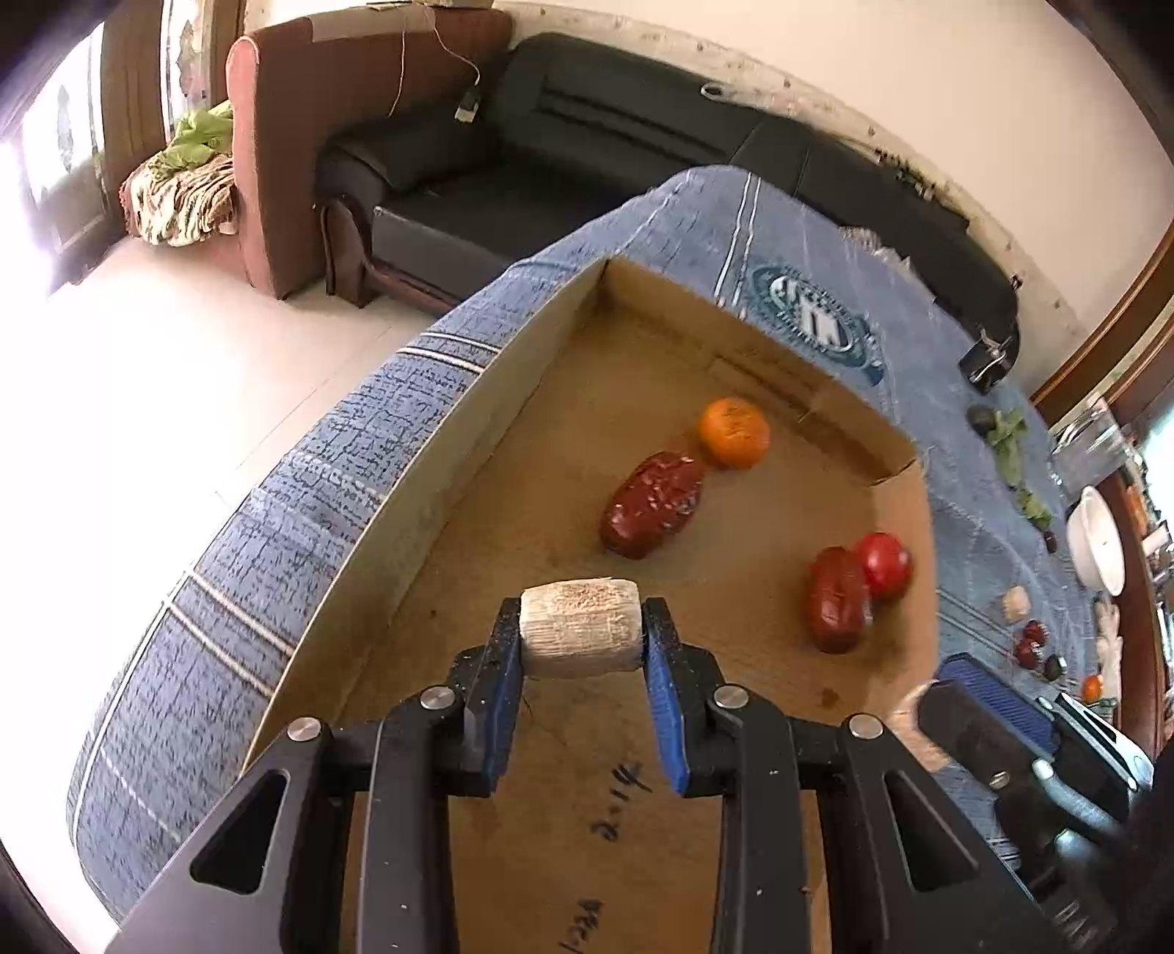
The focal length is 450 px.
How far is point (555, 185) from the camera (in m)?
1.067
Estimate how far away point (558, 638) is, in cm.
10.4
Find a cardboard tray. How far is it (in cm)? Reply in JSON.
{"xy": [609, 376], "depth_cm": 20.9}
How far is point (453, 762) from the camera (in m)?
0.065
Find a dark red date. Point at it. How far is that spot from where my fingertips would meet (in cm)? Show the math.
Where the fingertips would meet: pixel (583, 611), depth ~ 13.1 cm
Dark red date: pixel (650, 508), depth ~ 15.2 cm
Forward = object depth - fingertip depth = 15.2 - 13.1 = 2.1 cm
Right of the fingertips ~ 2.3 cm
Down from the fingertips ~ -3.0 cm
Distance = sqrt(forward**2 + right**2 + down**2) = sqrt(2.1**2 + 2.3**2 + (-3.0)**2) = 4.3 cm
